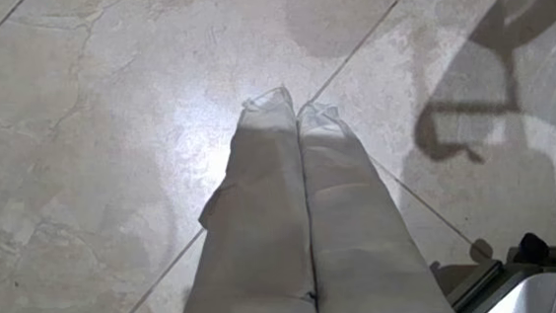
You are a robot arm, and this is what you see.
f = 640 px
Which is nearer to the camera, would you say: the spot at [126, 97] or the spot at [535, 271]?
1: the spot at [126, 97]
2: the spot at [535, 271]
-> 2: the spot at [535, 271]
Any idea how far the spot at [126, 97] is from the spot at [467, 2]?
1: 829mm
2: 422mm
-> 2: 422mm
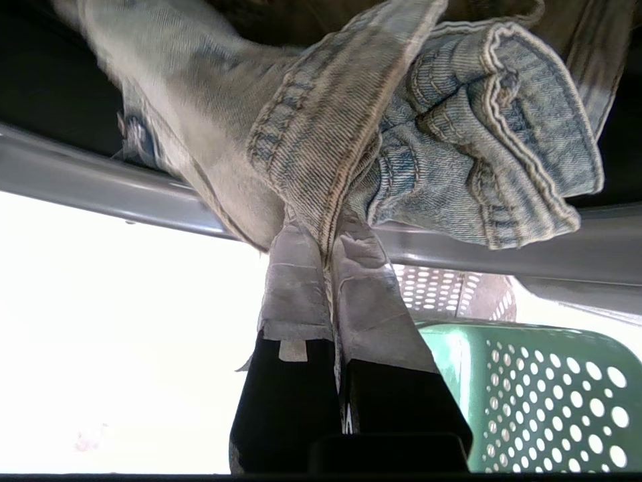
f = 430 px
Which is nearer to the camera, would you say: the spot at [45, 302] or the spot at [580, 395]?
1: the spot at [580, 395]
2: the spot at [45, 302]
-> 1: the spot at [580, 395]
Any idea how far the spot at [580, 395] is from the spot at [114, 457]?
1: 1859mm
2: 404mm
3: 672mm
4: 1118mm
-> 3: 672mm
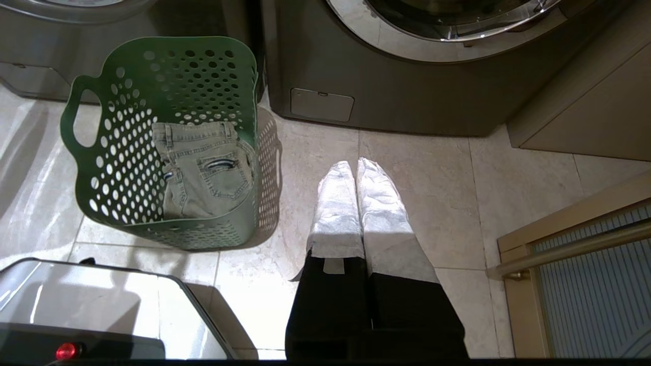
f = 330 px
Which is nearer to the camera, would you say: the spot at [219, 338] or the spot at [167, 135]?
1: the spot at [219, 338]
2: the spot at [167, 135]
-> 1: the spot at [219, 338]
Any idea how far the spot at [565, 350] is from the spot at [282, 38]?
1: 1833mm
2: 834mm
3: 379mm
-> 2: 834mm
